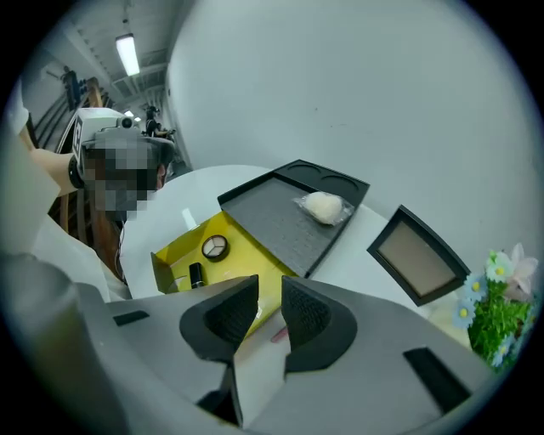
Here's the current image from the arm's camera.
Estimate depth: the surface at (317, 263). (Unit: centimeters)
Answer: 12.9
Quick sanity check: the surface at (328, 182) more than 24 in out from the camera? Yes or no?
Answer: no
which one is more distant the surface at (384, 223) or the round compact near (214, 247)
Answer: surface at (384, 223)
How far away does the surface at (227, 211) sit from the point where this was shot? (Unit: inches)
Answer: 8.8
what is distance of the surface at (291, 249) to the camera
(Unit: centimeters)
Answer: 16.0
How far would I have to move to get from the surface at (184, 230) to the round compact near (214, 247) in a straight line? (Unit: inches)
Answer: 5.1
